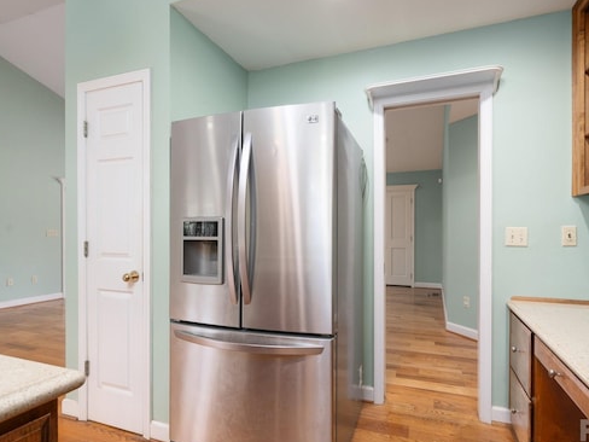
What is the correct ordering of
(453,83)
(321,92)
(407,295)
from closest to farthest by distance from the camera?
1. (453,83)
2. (321,92)
3. (407,295)

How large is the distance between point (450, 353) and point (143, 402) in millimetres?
2778

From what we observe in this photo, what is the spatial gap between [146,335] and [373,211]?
1701 millimetres

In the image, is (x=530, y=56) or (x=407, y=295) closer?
(x=530, y=56)

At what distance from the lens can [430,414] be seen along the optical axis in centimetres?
202

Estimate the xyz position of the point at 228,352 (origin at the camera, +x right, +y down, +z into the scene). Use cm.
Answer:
(-33, 67, 159)

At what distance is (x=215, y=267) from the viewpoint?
1.75 meters

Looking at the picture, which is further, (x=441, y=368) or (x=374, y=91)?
(x=441, y=368)

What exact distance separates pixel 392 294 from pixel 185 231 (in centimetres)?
525

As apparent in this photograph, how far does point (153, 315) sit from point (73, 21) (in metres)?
2.07

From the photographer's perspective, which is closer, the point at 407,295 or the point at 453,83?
the point at 453,83

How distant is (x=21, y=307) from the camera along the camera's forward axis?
5.40m

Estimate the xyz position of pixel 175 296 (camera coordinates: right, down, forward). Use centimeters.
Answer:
(-65, 43, 179)

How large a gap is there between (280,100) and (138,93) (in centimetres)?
107

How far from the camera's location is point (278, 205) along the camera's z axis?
1559 mm

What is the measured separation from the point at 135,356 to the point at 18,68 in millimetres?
6038

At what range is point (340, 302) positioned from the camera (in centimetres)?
162

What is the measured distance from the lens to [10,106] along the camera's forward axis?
5511 millimetres

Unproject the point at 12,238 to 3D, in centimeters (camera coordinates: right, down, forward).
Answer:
(-456, 31, 549)

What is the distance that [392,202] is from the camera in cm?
711

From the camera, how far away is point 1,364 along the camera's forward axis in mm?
798

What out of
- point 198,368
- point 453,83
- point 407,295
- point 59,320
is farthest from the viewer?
point 407,295

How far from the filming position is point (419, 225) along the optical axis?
22.5 feet
